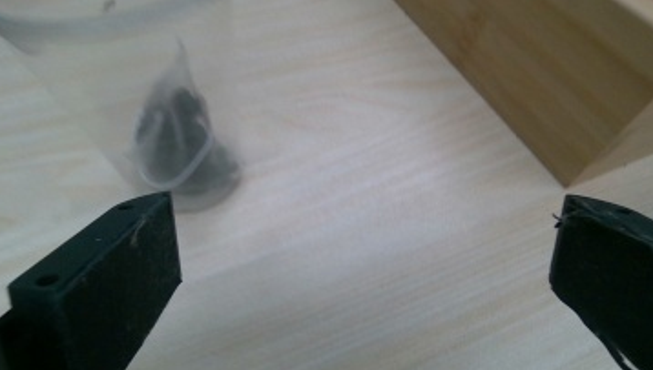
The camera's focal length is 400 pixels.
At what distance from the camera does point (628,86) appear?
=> Approximately 0.141m.
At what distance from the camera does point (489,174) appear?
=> Approximately 0.182m.
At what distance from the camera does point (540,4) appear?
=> Approximately 0.163m.
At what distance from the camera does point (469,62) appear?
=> Approximately 0.214m.
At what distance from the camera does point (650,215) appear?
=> Approximately 0.171m.
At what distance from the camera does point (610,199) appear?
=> Approximately 0.177m.
